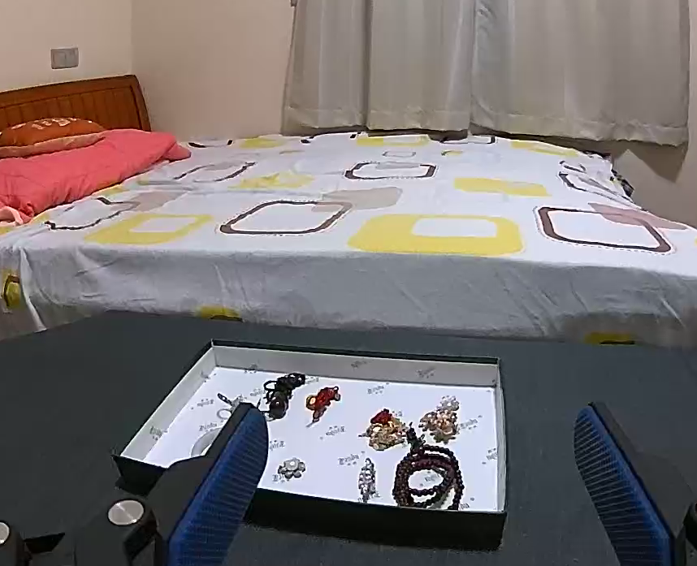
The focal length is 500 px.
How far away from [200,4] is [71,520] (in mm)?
2298

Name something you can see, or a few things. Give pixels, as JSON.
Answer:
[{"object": "dark bead bracelet", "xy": [428, 477]}]

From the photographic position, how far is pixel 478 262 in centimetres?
65.1

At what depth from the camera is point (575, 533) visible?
0.32 metres

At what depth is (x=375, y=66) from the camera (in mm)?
1860

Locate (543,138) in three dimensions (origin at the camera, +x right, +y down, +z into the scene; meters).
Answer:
(0.761, -0.582, 1.828)

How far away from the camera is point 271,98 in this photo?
2119 mm

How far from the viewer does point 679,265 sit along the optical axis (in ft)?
1.97

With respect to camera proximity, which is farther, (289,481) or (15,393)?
(15,393)

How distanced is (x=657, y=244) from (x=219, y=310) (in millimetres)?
704

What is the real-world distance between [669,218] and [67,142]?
2.36 m

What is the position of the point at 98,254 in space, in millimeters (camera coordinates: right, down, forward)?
(-464, -51, 842)

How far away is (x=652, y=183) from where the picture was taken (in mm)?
1795

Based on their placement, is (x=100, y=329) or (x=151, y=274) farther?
(x=151, y=274)

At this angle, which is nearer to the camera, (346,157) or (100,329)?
(100,329)

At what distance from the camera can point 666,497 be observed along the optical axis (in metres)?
0.07

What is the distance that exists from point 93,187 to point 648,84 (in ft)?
6.64

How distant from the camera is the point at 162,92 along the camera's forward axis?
2.24 m
